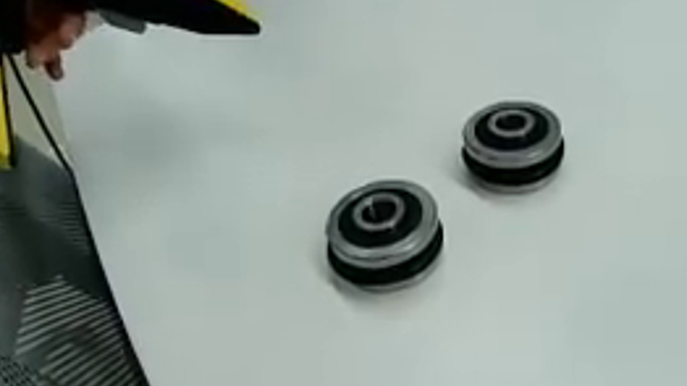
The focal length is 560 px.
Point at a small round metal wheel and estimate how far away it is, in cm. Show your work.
Position in the image: (386, 237)
Opposite edges: (329, 236), (441, 236)
Span in pixels = 441 − 329 = 112 px
Actual span ≈ 4.0 cm
Depth = focal length × actual span / span in pixels = 560 × 4.0 / 112 = 20.0 cm
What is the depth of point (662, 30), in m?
0.294
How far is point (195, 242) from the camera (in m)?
0.244
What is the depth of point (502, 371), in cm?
15.9
